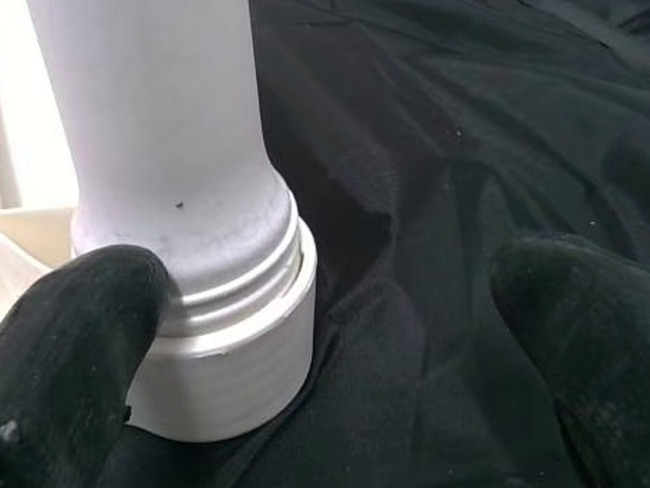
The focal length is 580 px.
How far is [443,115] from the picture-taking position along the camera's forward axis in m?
0.211

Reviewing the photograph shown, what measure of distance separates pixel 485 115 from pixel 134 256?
0.517ft

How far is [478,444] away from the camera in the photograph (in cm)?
11.7

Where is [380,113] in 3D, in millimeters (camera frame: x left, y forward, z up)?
(-21, 214, 49)

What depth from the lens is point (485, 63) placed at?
25.0cm

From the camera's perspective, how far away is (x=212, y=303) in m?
0.099

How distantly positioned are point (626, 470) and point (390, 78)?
0.192 m

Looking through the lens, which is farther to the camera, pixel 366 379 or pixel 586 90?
pixel 586 90

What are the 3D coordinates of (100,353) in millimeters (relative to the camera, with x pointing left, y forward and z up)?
(28, 71, -14)

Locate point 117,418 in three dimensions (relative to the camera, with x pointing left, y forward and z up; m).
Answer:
(0.029, 0.079, -0.024)

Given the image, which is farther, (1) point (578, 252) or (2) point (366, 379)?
(2) point (366, 379)

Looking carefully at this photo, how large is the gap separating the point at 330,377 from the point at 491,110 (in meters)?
0.127

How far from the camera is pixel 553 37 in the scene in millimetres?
273

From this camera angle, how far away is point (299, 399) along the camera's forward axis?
5.01 inches

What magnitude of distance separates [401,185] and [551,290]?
9.2cm

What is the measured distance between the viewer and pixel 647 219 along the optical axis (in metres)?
0.165

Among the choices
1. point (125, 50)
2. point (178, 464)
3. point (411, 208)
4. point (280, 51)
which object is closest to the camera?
point (125, 50)

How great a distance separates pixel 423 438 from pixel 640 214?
9.6 cm

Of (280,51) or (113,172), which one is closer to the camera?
(113,172)

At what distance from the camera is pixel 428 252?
6.15 inches

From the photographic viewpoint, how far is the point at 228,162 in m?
0.094

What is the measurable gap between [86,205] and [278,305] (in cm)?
3.9

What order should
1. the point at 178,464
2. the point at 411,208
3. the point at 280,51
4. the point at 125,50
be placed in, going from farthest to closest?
the point at 280,51
the point at 411,208
the point at 178,464
the point at 125,50
